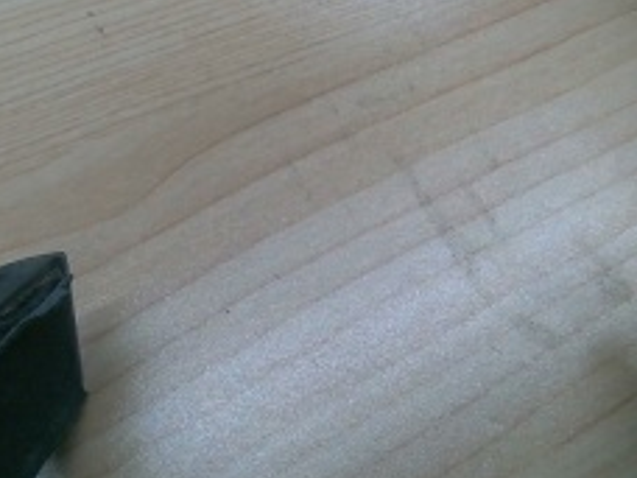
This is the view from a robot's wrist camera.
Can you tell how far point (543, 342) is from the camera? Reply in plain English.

About 102 mm from the camera.

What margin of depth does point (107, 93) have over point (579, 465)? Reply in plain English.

Looks like 29 mm.

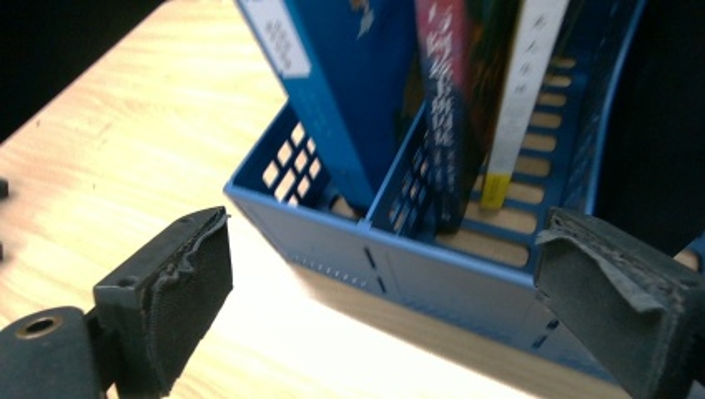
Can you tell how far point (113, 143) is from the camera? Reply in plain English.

About 400 mm from the camera.

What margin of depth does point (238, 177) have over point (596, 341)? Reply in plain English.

Looks like 126 mm.

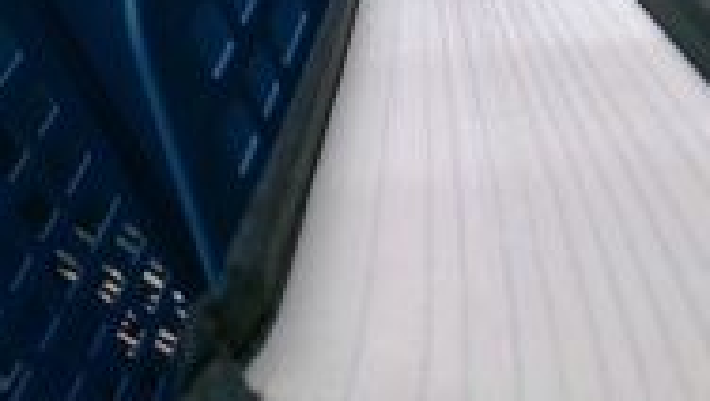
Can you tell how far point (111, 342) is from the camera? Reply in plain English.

About 255 mm from the camera.

